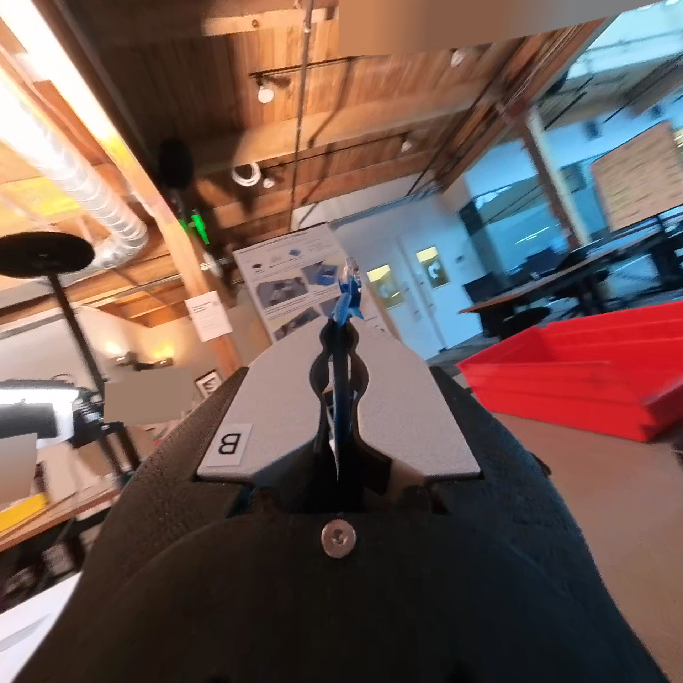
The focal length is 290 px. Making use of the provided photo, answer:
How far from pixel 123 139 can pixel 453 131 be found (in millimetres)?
4707

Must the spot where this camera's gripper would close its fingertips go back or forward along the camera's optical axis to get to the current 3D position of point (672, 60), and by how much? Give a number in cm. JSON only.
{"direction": "forward", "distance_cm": 437.7}

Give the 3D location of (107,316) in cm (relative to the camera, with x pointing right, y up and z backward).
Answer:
(-401.6, 43.1, -492.0)

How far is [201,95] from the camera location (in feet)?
8.329

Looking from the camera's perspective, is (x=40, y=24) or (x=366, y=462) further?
(x=40, y=24)

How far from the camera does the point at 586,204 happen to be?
4867 mm

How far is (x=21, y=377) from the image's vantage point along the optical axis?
3.950 meters

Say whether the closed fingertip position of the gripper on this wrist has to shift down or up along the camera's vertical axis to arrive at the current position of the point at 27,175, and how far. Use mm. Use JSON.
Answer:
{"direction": "up", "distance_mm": 1475}

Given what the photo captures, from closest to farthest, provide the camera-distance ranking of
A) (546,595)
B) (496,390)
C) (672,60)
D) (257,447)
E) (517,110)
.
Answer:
(546,595) < (257,447) < (496,390) < (517,110) < (672,60)

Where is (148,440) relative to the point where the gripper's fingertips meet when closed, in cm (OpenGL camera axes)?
(-118.2, -61.7, -161.2)

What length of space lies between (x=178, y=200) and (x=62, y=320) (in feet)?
9.176

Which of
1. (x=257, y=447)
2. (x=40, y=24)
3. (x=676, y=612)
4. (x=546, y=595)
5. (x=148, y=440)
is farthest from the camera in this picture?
(x=148, y=440)

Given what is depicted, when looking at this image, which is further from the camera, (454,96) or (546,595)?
(454,96)

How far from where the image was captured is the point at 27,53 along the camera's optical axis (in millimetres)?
1575

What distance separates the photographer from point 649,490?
258 mm

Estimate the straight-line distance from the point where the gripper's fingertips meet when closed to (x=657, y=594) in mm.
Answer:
274

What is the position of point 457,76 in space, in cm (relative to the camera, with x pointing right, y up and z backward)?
(146.2, 334.4, -361.9)

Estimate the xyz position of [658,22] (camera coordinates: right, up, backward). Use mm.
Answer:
(4617, 4648, -4177)

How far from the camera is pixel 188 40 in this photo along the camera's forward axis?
2.126m

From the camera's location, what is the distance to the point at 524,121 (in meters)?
3.965

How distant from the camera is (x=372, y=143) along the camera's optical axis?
420.5cm

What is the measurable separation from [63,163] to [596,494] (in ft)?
9.068

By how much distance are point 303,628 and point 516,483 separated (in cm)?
4.9

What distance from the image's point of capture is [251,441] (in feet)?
0.232

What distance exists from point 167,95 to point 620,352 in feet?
11.321

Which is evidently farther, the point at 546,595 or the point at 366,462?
the point at 366,462

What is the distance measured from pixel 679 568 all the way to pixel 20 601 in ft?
9.836
